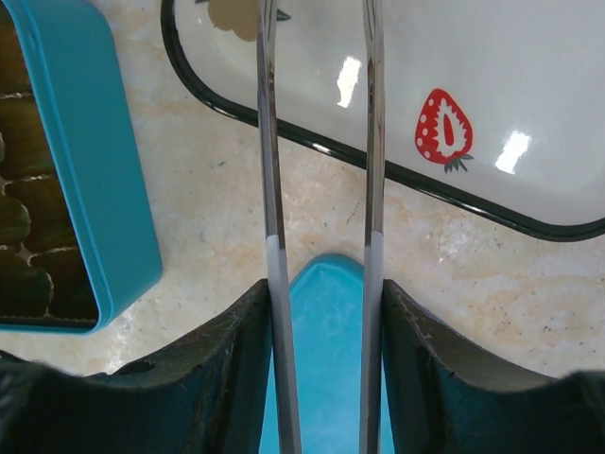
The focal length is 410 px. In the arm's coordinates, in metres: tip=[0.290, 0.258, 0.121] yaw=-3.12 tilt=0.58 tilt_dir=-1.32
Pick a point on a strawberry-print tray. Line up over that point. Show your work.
Strawberry-print tray: pixel (557, 96)
Going straight down, the gripper lands at: (356, 212)
Offset right in the image: about 0.102 m
Offset up in the image: about 0.067 m
Image right, in the arm's axes = (cos(yaw), sin(yaw)) = (cos(-3.12), sin(-3.12)) = (-1.000, -0.022)
Image up, in the arm's axes = (-sin(yaw), cos(yaw)) = (0.022, -1.000)
Move = offset right * image right + offset up * image up = 0.102 * (-1.000, -0.022) + 0.067 * (0.022, -1.000) = (-0.101, -0.069) m
Target = tip + move = (0.290, 0.258) + (-0.101, -0.069) = (0.189, 0.189) m
Distance to move = sqrt((-0.101)^2 + (-0.069)^2) = 0.122 m
Lined up to begin with (within 0.02 m)? 0.122 >= 0.02, so no
